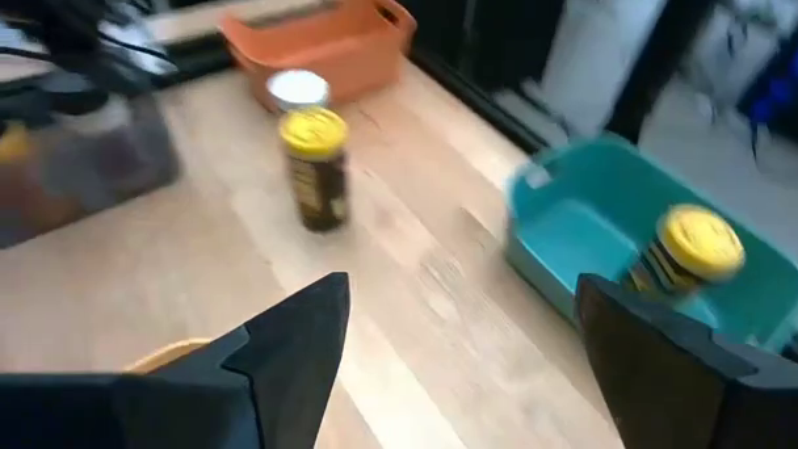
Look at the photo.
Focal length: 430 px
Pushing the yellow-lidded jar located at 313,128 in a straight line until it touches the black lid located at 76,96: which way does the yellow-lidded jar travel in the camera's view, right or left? left
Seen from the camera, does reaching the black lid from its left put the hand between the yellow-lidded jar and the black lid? no
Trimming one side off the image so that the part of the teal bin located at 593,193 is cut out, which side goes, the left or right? right
